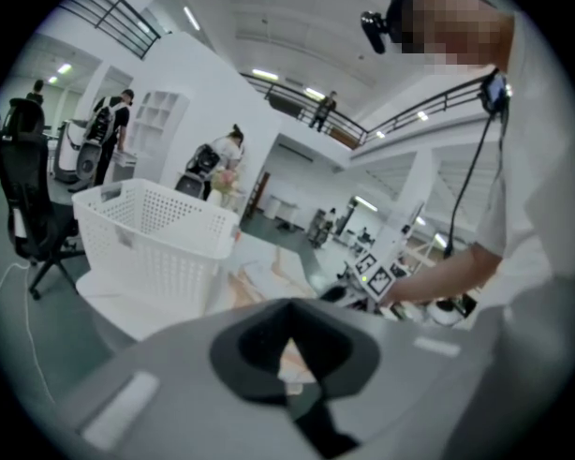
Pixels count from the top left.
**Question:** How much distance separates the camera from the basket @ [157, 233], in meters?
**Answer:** 0.377

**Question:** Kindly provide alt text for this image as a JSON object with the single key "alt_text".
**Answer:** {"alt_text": "Wide-angle gripper camera view of a white plastic basket on a table in a bright workspace with people and an upper balcony in the background"}

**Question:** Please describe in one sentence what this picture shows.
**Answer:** A fisheye view from a gripper shows a white perforated plastic basket on a table in a large, bright indoor workspace, with several people standing around and a railed upper level behind.

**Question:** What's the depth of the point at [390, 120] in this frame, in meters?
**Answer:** 2.230

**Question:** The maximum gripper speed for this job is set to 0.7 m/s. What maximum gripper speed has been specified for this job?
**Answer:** The maximum gripper speed specified is 0.7 m/s.

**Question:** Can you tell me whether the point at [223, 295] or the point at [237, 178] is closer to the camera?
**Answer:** point at [223, 295]

